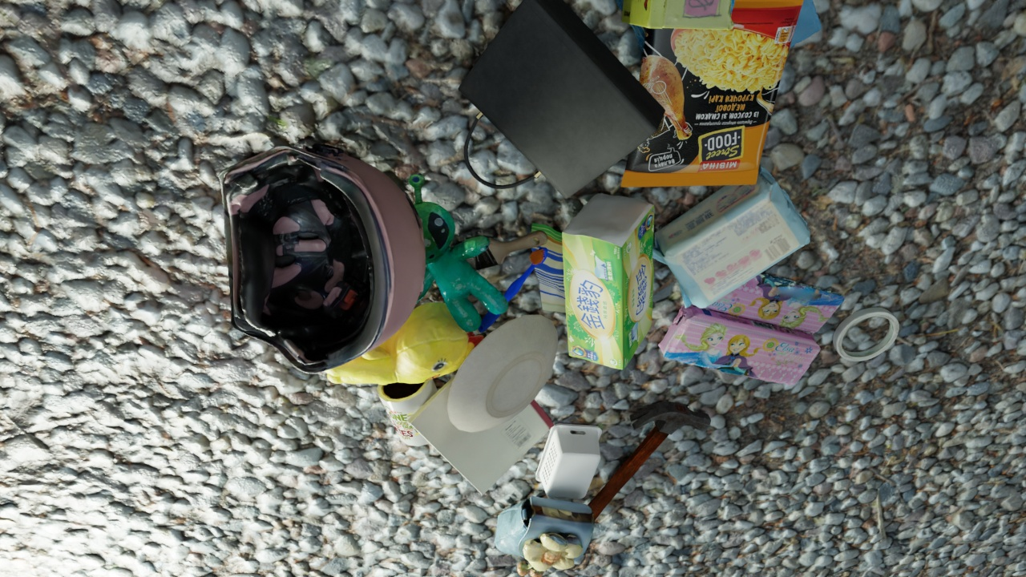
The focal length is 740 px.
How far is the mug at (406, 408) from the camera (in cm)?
101.6
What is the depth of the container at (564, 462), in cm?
114.1
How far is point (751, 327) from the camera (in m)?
1.012
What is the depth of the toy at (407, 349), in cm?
93.0
